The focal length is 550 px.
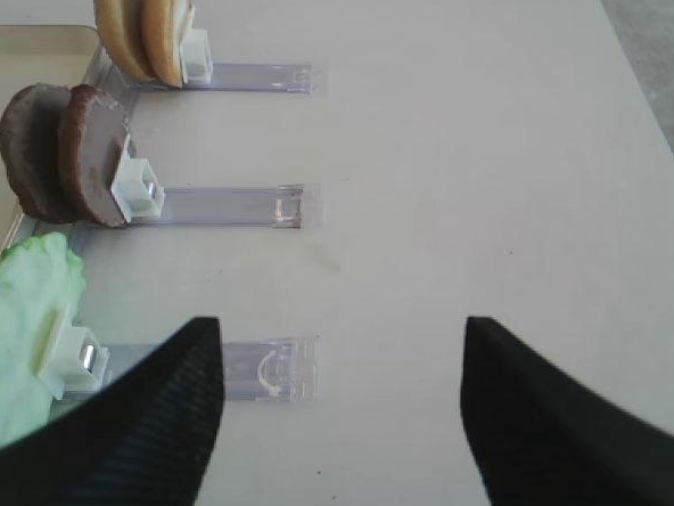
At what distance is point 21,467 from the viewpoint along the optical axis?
6.6 centimetres

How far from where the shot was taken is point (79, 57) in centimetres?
50.9

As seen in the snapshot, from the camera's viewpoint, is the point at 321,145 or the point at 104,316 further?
the point at 321,145

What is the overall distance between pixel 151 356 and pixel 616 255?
1.188ft

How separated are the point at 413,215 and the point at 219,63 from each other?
24.0 centimetres

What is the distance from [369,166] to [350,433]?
206 mm

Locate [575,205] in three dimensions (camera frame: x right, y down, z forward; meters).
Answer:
(0.176, -0.035, 0.409)

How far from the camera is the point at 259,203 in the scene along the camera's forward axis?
0.412 meters

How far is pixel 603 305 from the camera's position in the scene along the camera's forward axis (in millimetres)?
361

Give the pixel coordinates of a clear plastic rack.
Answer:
(232, 372)

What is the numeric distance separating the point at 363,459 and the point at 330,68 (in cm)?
34.1

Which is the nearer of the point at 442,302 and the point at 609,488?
the point at 609,488

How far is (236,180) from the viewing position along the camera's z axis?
425 mm

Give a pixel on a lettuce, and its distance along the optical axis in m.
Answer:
(27, 331), 0.281 m

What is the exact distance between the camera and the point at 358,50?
518 millimetres

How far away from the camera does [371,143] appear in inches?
17.60

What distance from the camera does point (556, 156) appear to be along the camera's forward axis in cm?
43.6

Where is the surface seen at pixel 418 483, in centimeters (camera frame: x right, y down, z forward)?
(4.3, 12.2, 30.0)

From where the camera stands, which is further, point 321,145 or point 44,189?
point 321,145
